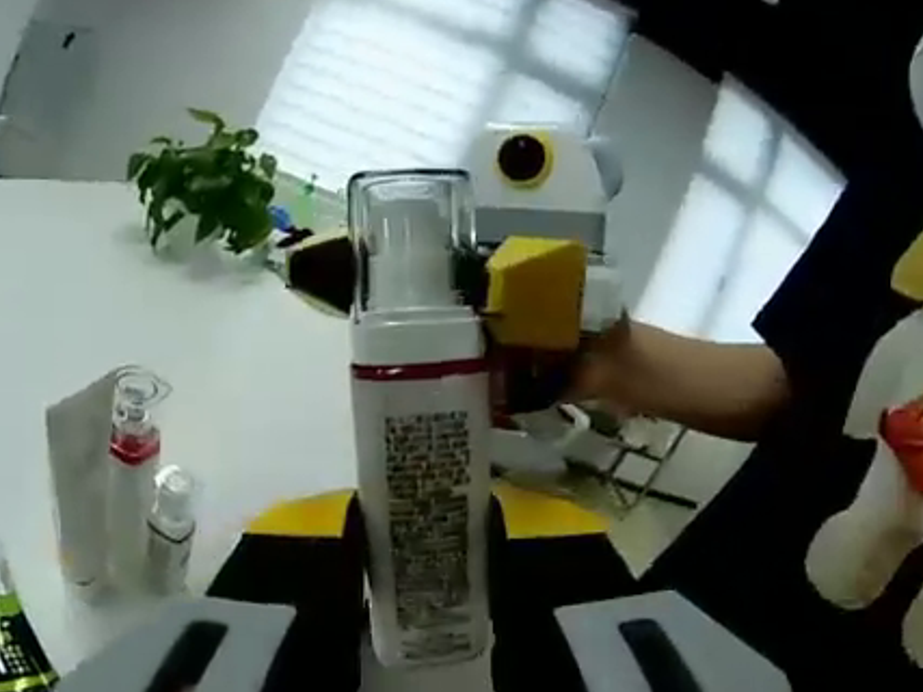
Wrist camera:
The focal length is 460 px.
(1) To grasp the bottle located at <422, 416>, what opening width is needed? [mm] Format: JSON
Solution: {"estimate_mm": 29}
